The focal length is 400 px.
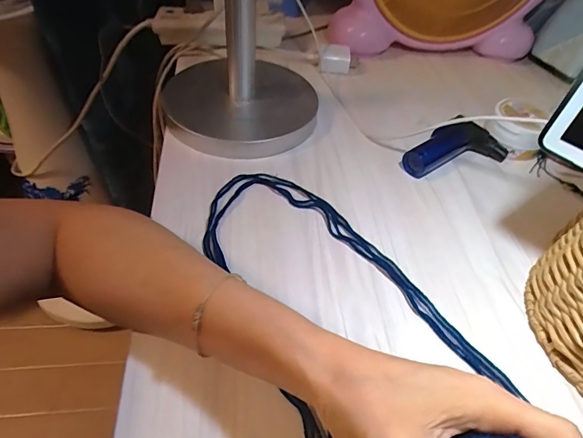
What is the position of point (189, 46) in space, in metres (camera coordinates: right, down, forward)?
(-0.145, -0.245, 0.563)

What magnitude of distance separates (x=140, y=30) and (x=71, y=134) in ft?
1.070

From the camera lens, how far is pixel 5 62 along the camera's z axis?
2.178 feet

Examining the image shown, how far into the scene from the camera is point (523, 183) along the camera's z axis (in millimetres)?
428

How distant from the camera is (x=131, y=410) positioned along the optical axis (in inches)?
9.53

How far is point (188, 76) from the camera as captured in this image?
1.670 feet

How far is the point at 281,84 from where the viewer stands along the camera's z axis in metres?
0.476

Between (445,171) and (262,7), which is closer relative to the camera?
(445,171)

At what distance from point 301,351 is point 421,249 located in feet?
0.643

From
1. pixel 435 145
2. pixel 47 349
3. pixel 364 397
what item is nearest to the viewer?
pixel 364 397

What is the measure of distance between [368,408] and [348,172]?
28.5 cm

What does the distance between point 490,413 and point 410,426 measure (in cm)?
3.9

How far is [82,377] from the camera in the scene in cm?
103.1

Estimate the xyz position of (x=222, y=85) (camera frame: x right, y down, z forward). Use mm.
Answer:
(-95, -183, 544)

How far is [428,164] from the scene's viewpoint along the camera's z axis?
0.407m

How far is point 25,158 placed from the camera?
34.41 inches

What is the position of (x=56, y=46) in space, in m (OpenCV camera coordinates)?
(-0.356, -0.261, 0.601)

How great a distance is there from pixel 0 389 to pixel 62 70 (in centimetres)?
83.2

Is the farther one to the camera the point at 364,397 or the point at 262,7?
the point at 262,7

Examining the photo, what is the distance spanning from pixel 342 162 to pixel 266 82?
0.482ft

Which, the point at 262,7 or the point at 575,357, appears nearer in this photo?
the point at 575,357

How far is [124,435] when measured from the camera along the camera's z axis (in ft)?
0.762

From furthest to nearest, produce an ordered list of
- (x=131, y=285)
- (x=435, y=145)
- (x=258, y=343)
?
(x=435, y=145) > (x=131, y=285) > (x=258, y=343)
